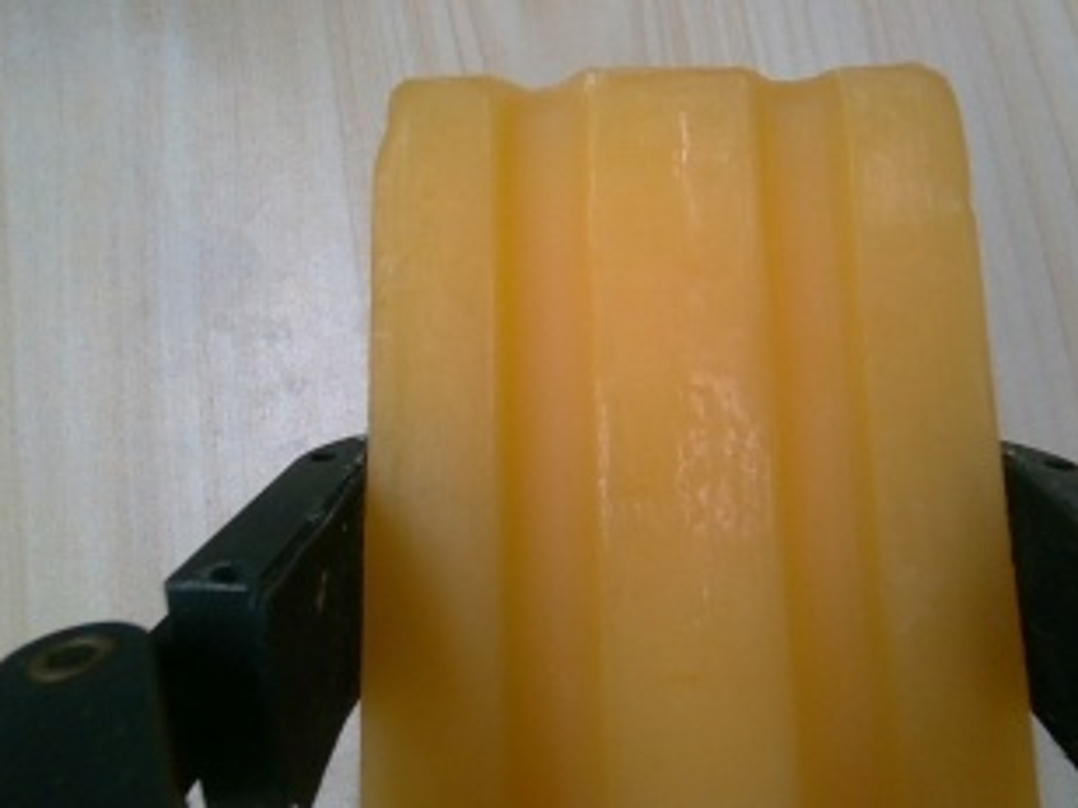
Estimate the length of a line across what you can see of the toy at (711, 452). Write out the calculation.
Real size ~ 6.6 cm
Edge pixels: (372, 452), (999, 452)
Size in pixels = 999 - 372 = 627 px
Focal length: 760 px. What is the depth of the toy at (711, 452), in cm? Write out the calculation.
Distance from the camera = focal length * real size / size in pixels = 760 * 6.6 / 627 = 8.0 cm
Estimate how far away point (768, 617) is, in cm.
7.5
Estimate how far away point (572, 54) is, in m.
0.188
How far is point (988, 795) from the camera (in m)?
0.072
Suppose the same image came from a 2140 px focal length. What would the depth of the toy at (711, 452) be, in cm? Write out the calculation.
Distance from the camera = focal length * real size / size in pixels = 2140 * 6.6 / 627 = 22.5 cm
